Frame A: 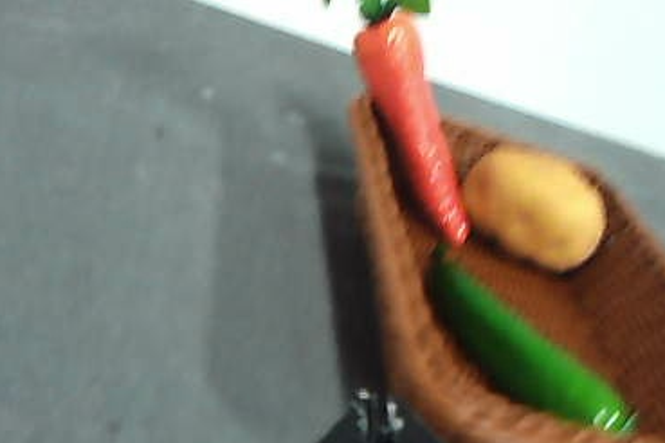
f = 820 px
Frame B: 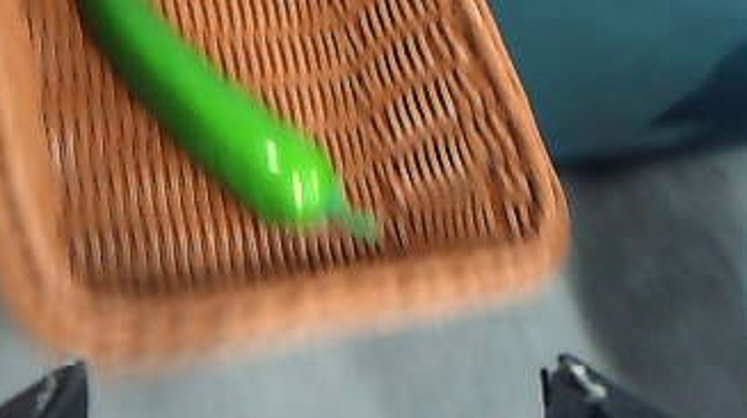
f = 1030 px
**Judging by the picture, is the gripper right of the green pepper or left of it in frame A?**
left

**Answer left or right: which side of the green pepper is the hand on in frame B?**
right

